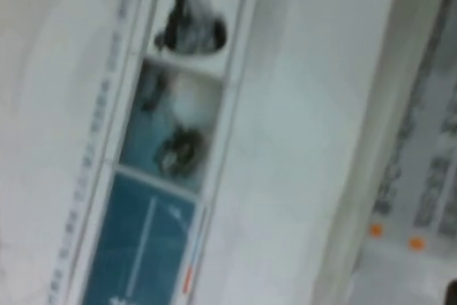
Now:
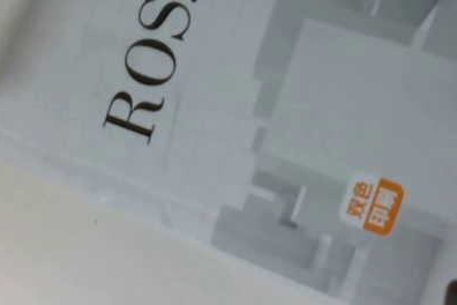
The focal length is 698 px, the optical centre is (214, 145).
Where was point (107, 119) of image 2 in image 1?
out of view
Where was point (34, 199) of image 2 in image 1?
out of view
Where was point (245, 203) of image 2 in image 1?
out of view
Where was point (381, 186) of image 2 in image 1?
out of view
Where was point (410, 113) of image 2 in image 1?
out of view
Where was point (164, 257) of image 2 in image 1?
out of view
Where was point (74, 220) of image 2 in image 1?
out of view
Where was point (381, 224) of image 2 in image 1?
out of view
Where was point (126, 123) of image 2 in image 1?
out of view
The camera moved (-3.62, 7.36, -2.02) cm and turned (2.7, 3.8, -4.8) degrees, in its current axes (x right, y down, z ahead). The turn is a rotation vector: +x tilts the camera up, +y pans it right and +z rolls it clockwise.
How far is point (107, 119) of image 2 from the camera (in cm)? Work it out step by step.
Match in image 1: out of view, so can't triangulate
Estimated depth ≈ 20.6 cm
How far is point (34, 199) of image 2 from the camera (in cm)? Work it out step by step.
Match in image 1: out of view, so can't triangulate
Estimated depth ≈ 24.0 cm
